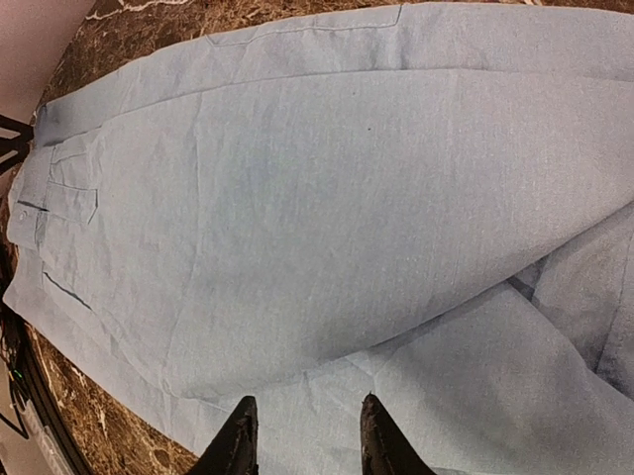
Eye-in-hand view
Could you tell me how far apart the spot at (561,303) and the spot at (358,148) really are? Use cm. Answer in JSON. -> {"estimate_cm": 10.2}
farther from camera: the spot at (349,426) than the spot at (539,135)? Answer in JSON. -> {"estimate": true}
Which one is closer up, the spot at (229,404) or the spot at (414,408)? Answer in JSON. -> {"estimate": "spot at (414,408)"}
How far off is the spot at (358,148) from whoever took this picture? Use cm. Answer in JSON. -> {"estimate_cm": 13.6}
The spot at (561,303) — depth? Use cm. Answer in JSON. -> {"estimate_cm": 10.0}
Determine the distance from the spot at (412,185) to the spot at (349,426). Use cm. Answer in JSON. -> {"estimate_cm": 10.2}
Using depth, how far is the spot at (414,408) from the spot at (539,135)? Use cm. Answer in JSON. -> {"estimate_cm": 11.7}
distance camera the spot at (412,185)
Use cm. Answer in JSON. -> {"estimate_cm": 12.4}
